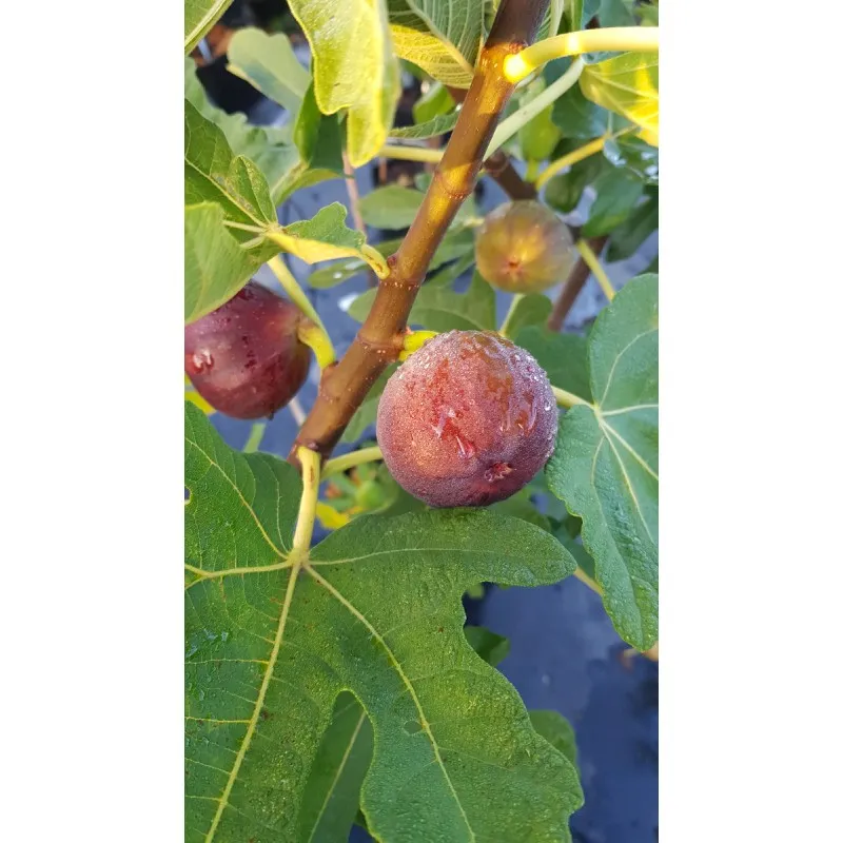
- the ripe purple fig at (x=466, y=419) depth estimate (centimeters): 27
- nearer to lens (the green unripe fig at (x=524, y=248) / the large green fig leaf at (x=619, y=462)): large green fig leaf
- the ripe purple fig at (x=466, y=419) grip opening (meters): 0.04
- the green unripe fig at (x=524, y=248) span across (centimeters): 4
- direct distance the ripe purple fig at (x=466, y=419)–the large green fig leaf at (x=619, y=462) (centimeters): 7
